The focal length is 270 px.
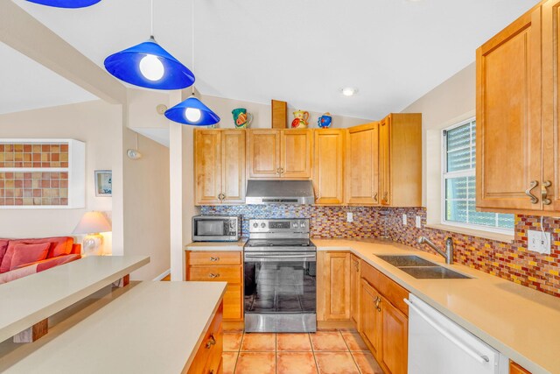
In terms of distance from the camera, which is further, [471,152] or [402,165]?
[402,165]

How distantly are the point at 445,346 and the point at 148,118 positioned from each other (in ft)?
11.5

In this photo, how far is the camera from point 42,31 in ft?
6.59

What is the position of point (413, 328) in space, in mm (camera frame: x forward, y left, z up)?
(1536, -773, -821)

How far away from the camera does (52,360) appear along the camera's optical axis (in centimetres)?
85

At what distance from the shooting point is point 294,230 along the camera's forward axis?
3197 millimetres

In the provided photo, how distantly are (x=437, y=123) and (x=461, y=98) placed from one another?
323 millimetres

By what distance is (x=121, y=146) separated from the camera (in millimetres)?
3148

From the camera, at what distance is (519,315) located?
118cm

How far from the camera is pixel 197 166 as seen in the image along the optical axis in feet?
10.1

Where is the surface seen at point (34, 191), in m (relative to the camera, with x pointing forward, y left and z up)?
(3.64, 3.37, -0.06)

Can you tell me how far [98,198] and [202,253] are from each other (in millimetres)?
1962

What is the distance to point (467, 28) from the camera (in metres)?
1.54

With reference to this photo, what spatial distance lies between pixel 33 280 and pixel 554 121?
7.87 feet

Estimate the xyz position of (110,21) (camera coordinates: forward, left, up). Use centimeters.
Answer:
(201, 128, 125)

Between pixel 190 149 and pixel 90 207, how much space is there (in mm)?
1839

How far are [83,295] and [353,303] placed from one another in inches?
92.5

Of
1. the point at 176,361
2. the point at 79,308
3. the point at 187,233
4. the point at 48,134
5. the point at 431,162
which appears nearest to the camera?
the point at 176,361

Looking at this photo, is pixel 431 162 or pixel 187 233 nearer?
pixel 431 162

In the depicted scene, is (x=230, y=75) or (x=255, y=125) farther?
(x=255, y=125)

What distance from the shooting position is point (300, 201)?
2896mm

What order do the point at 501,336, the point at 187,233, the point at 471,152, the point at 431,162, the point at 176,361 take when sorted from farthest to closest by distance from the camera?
1. the point at 187,233
2. the point at 431,162
3. the point at 471,152
4. the point at 501,336
5. the point at 176,361

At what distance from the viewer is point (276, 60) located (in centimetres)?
227
